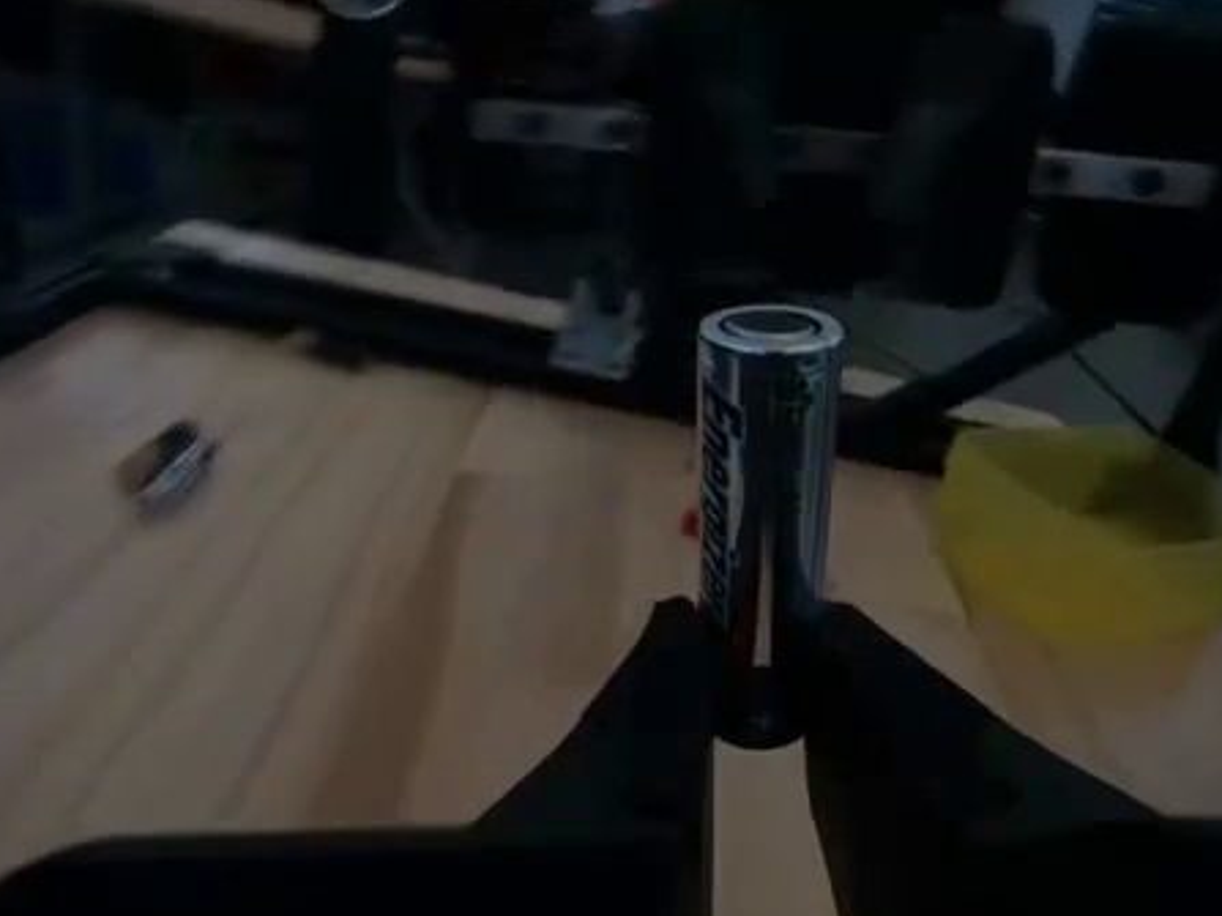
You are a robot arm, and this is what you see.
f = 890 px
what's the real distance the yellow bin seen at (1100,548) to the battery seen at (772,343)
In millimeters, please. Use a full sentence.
Measured in 3D, the distance from the yellow bin seen at (1100,548) to the battery seen at (772,343) is 420 mm.
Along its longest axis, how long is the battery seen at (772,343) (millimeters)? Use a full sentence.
Lengthwise, the battery seen at (772,343) comes in at around 50 mm.
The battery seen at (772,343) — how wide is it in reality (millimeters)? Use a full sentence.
For the battery seen at (772,343), the width is 14 mm.
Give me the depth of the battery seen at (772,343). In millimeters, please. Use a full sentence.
The camera sees the battery seen at (772,343) at a depth of 87 mm.
